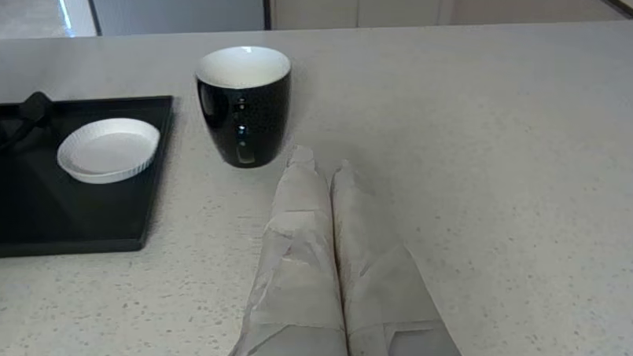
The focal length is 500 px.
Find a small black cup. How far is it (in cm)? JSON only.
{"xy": [241, 74], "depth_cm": 50.4}
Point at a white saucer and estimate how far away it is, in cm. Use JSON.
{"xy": [105, 152], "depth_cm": 51.2}
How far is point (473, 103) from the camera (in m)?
0.585
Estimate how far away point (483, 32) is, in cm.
73.9
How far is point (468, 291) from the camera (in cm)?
39.0
